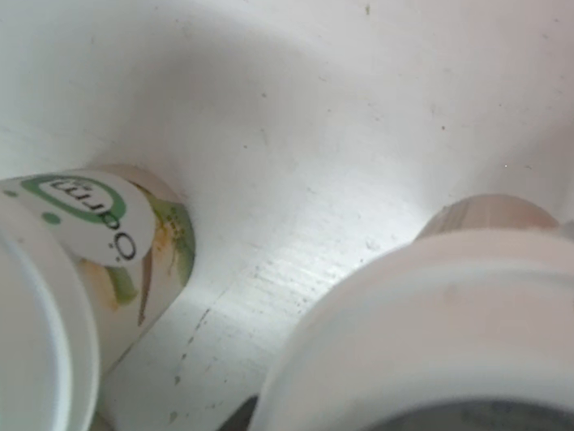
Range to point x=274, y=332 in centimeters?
19.3 centimeters
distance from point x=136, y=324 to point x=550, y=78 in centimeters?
12.6 centimeters
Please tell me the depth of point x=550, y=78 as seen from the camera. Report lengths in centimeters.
14.4 centimeters
